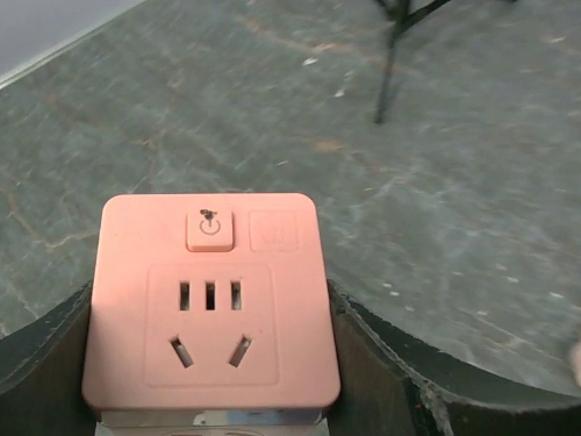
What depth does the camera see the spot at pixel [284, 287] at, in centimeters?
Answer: Around 12.2cm.
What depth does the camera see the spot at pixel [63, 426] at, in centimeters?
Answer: Around 9.4cm.
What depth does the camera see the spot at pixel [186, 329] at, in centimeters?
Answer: Around 11.4cm.
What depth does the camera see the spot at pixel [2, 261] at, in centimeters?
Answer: Around 38.0cm.
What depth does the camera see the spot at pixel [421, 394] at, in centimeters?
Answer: Around 7.4cm.
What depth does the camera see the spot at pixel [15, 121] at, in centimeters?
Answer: Around 45.4cm.
